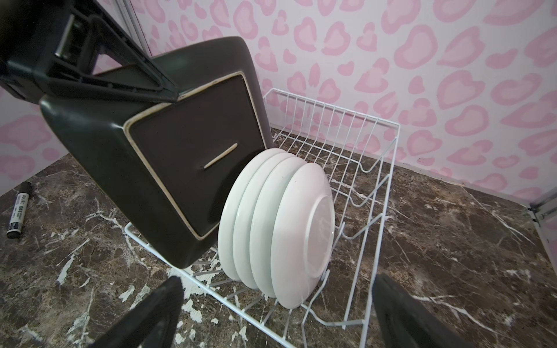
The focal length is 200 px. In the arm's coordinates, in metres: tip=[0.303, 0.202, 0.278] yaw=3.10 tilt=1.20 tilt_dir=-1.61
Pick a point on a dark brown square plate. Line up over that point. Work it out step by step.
Dark brown square plate: pixel (180, 157)
Where the gripper would land: (274, 338)
Gap right in the image ≈ -0.093 m
Gap up in the image ≈ 0.116 m
Image right, in the arm's axes = (cos(yaw), sin(yaw)) = (cos(3.10), sin(3.10)) = (-0.999, 0.042)
Image up, in the arm's axes = (-sin(yaw), cos(yaw)) = (-0.042, -0.999)
Move = gap right × image right + gap up × image up = -0.093 × (-0.999, 0.042) + 0.116 × (-0.042, -0.999) = (0.088, -0.120) m
Goal = tip + move = (0.303, 0.202) + (0.088, -0.120) = (0.391, 0.082) m
Distance to move = √(0.088² + (-0.120)²) = 0.149 m
Lined up before moving (within 0.02 m)? 0.149 ≥ 0.02, so no
